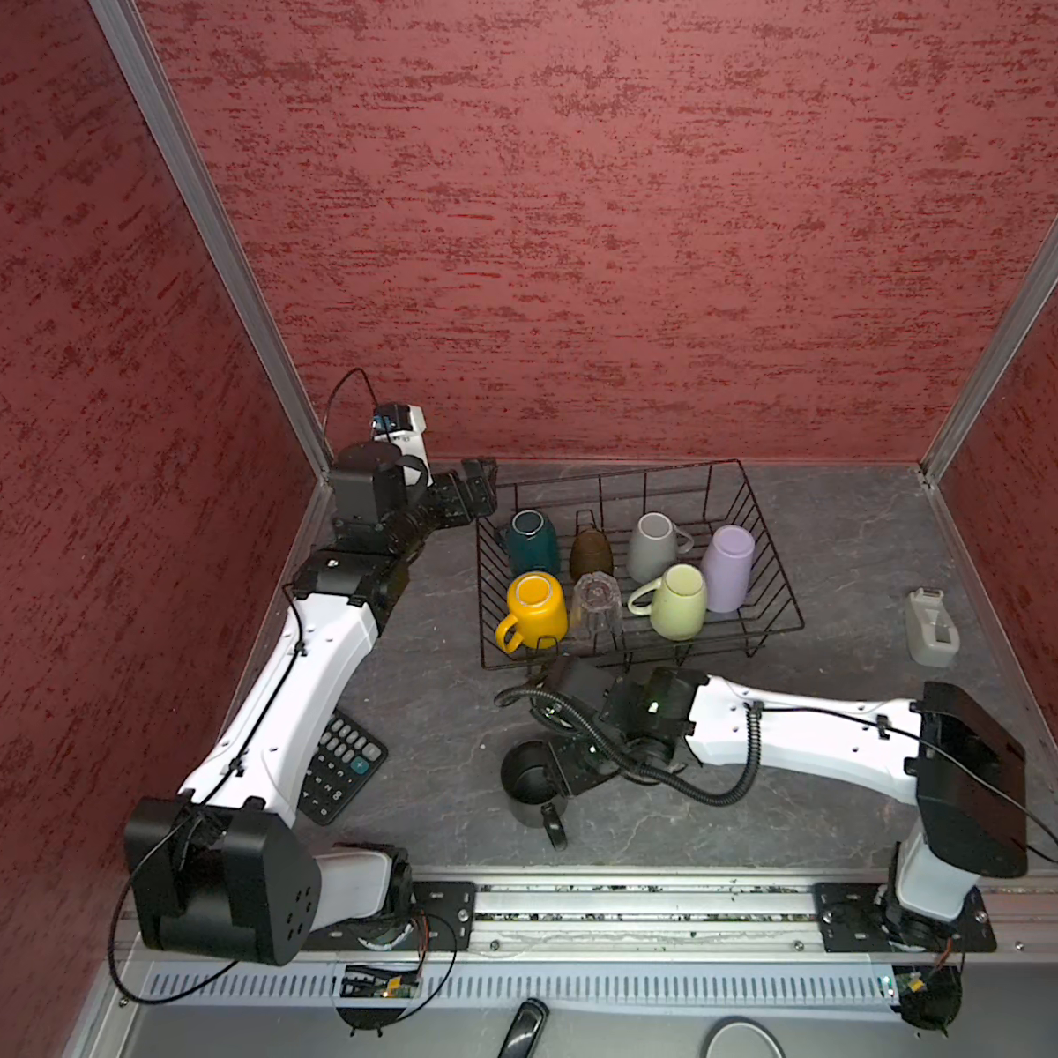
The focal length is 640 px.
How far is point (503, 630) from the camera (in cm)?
89.2
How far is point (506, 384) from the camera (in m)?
1.131
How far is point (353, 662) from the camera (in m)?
0.532
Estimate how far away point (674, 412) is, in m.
1.174
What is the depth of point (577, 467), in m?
1.244
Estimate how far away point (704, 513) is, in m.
1.155
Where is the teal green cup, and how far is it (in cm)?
(531, 540), 95.1 cm
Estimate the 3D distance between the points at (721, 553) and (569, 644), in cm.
26.9
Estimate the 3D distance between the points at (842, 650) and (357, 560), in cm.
74.6
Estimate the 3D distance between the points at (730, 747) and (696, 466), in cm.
61.2
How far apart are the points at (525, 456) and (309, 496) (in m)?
0.429
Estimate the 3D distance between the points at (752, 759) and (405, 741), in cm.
57.9
